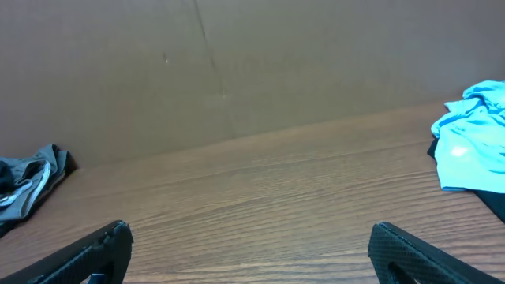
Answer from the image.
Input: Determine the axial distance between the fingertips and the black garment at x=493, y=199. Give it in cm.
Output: 17.6 centimeters.
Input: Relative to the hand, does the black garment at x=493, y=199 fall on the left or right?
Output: Right.
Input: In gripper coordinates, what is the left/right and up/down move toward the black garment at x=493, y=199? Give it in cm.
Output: Right by 28.8 centimeters, then down by 11.8 centimeters.
